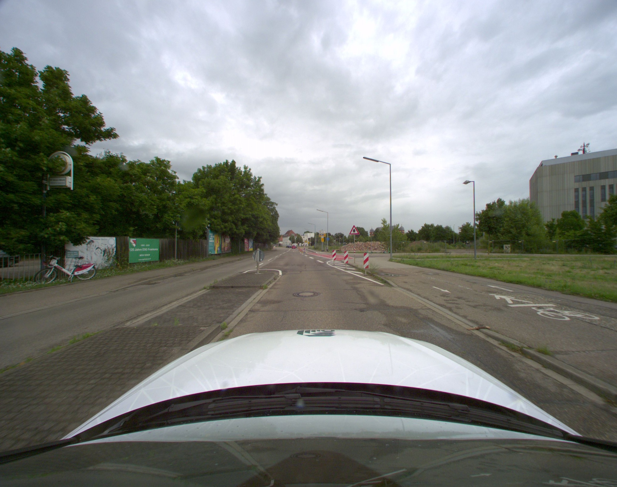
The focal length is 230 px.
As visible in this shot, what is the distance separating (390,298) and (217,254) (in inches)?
933

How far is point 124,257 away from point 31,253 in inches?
164

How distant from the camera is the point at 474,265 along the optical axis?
14.5 meters

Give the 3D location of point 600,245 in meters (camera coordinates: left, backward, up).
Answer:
(-37.57, -30.12, -0.45)

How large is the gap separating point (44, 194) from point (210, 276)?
7138mm

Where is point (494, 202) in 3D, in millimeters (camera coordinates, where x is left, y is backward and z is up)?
(-21259, -27084, 4567)

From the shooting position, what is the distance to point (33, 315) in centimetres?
536

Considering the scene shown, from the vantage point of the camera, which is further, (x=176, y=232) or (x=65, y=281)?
(x=176, y=232)

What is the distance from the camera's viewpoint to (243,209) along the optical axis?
3153 cm

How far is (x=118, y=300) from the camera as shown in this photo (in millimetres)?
6682

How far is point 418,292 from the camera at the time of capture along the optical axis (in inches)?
278

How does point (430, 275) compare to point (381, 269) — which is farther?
point (381, 269)

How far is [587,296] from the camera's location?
5865 mm

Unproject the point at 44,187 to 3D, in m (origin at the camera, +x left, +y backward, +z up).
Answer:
(11.97, -10.31, 2.41)

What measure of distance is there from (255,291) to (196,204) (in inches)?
547

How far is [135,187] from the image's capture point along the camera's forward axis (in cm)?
1520

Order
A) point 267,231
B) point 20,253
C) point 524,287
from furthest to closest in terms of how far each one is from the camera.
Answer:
point 267,231, point 20,253, point 524,287

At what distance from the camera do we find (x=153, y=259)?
15.8 metres

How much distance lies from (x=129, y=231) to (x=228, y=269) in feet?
25.2

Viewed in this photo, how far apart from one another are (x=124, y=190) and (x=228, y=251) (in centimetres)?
1603

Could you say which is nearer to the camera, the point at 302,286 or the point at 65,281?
the point at 302,286

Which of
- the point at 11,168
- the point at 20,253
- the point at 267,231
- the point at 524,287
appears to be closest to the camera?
the point at 524,287

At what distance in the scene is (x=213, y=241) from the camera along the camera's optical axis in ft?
80.8
